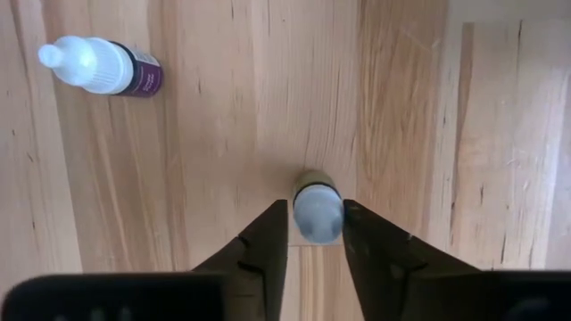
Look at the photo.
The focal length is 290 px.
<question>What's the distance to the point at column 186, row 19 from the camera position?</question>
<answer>roughly 12.1 centimetres</answer>
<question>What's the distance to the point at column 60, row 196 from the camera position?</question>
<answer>roughly 13.4 centimetres</answer>
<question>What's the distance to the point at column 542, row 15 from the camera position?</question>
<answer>roughly 12.0 centimetres</answer>
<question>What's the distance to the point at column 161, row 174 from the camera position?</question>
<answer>roughly 13.2 centimetres</answer>
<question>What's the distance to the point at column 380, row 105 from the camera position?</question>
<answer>roughly 12.6 centimetres</answer>
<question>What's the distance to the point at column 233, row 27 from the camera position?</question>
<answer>roughly 12.1 centimetres</answer>
